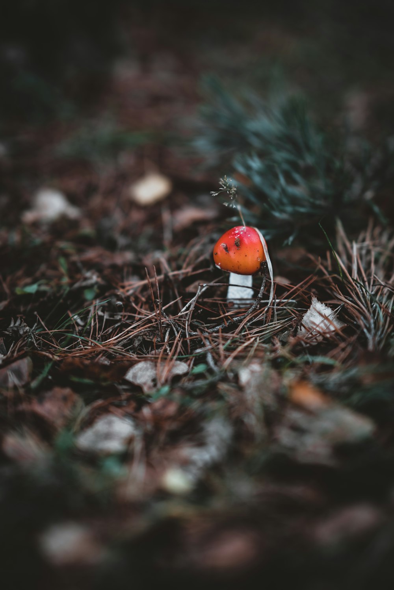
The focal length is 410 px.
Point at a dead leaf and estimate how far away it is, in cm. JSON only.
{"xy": [321, 432], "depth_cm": 25.8}
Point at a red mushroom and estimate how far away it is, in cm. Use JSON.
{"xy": [241, 259], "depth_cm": 35.3}
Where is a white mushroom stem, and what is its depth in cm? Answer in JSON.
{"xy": [240, 289], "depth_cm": 39.1}
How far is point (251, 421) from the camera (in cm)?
27.7
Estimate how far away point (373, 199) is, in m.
0.475
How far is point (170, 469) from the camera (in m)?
0.263
